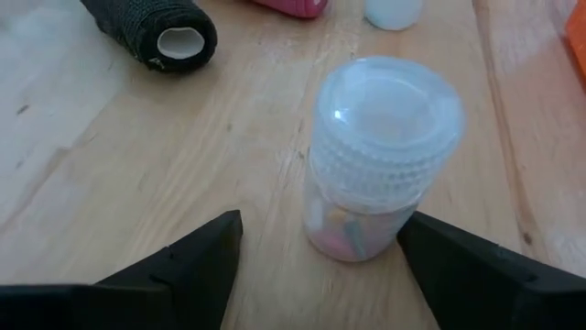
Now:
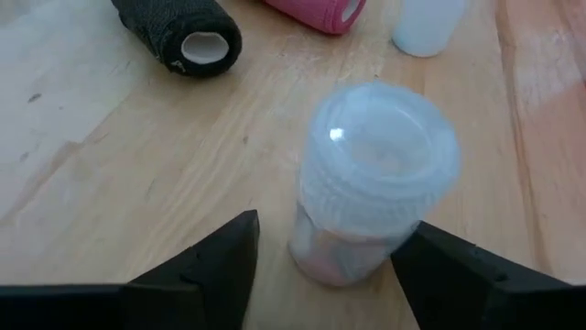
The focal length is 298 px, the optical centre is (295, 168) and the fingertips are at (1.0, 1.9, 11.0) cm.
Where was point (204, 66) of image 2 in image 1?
[183, 61]
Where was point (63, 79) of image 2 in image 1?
[48, 88]
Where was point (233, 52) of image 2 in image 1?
[209, 45]
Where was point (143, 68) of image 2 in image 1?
[124, 69]
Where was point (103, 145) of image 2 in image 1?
[93, 146]
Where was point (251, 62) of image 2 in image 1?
[229, 54]
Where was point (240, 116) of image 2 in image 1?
[223, 106]
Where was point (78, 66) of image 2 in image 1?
[61, 74]
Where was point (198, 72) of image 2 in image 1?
[177, 68]
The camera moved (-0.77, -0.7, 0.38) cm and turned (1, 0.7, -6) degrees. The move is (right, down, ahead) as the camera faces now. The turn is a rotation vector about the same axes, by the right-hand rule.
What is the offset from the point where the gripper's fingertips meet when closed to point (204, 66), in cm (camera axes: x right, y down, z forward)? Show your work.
Match in image 1: (183, 61)
Lens distortion: small
Corrected for the turn = (183, 61) rotated by (-1, -0.7, 6) degrees = (191, 55)
Disparity in x = 191 - 204 = -13 px
Pixels from centre = 191 - 295 = -104 px
Depth = (focal length × move right - pixels from centre × move ahead) / disparity = (298 × (-0.77) - (-104) × 0.38) / (-13) = (-229.46 - (-39.52)) / (-13) = -189.94 / (-13) = 14.6 cm
Right of the camera = (x - centre x) × depth / focal length = (204 - 295) × 14.6 / 298 = -4.5 cm
Down from the camera = (y - centre y) × depth / focal length = (66 - 168) × 14.6 / 298 = -5.0 cm
From the fingertips = (right, down, depth) - fingertips = (-4.5, -5.0, 14.6) - (1.0, 1.9, 11.0) = (-5.5, -6.9, 3.6) cm
Is that point where the fingertips would close? no
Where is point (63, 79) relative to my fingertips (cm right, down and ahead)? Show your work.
Match in image 1: (48, 88)
Lens distortion: small
Corrected for the turn = (48, 88) rotated by (-1, -0.7, 6) degrees = (53, 67)
Disparity in y = 67 - 79 = -12 px
Pixels from centre = 67 - 168 = -101 px
Depth = (focal length × move down - pixels from centre × move ahead) / disparity = (298 × (-0.7) - (-101) × 0.38) / (-12) = (-208.6 - (-38.38)) / (-12) = -170.22 / (-12) = 14.2 cm
Right of the camera ≈ -11.2 cm
Down from the camera ≈ -4.3 cm
From the fingertips = (right, down, depth) - fingertips = (-11.2, -4.3, 14.2) - (1.0, 1.9, 11.0) = (-12.2, -6.2, 3.2) cm
Is that point where the fingertips would close? no
